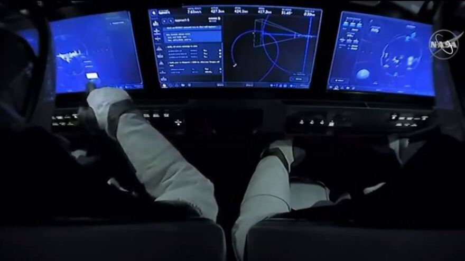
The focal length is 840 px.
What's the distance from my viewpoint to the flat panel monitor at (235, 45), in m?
2.5
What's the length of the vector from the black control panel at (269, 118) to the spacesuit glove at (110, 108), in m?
0.5
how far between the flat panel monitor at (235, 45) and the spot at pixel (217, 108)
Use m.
0.2
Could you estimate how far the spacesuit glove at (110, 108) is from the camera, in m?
2.4
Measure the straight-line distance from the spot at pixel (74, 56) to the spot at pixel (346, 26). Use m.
0.8
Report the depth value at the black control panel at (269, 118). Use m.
2.6
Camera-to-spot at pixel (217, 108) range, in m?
2.6
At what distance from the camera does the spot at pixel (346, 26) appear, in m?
2.5
